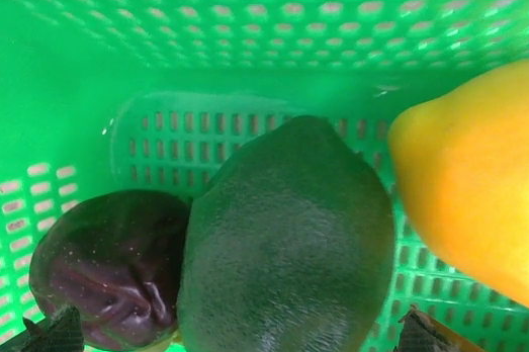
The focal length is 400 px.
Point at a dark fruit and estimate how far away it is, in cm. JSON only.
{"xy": [110, 265], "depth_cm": 12.5}
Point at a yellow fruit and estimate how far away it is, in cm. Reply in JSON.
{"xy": [485, 179], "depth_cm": 8.7}
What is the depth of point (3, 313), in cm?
14.3
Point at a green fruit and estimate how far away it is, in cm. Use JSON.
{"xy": [287, 260], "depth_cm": 9.6}
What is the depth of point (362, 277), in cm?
10.1
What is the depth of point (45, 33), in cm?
11.1
